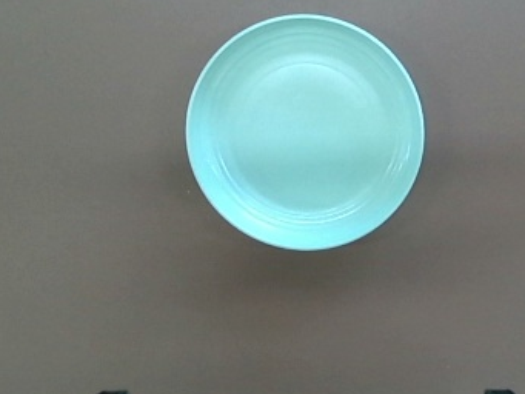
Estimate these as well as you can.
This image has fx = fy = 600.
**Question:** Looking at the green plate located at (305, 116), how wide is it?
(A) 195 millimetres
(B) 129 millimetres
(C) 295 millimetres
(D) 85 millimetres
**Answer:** A

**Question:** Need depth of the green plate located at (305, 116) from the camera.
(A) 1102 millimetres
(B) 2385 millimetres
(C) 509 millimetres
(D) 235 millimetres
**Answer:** C

